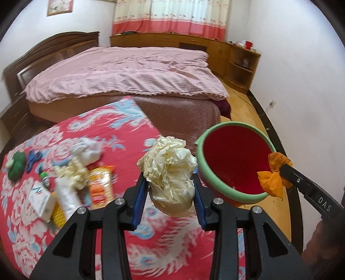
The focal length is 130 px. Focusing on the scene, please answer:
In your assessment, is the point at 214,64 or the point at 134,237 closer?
the point at 134,237

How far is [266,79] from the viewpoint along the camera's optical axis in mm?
1327

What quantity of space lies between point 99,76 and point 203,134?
77.4 centimetres

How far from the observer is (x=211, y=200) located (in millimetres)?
78

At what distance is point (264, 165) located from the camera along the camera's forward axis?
0.332 meters

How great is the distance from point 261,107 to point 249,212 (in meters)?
1.932

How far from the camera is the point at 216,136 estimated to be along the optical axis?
0.385 meters

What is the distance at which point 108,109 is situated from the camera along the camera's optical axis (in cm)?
35.4

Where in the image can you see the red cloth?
[138,260]

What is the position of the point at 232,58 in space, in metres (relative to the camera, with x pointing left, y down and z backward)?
(-1.139, -1.561, -1.896)

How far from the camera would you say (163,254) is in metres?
0.133

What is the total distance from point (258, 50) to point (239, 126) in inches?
87.81

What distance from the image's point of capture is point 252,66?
169.7cm

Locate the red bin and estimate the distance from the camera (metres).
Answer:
(235, 161), 0.449 metres

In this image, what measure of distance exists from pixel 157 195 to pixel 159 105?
0.580 metres

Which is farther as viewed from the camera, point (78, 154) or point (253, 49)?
point (253, 49)

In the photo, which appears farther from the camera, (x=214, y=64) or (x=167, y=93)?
(x=214, y=64)

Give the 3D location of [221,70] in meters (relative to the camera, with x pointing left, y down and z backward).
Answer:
(-1.013, -1.461, -2.259)

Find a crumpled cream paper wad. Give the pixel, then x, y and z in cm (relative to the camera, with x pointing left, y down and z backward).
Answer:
[169,174], at (0.1, 2.4, -9.8)

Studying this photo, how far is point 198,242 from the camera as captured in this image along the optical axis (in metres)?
0.148
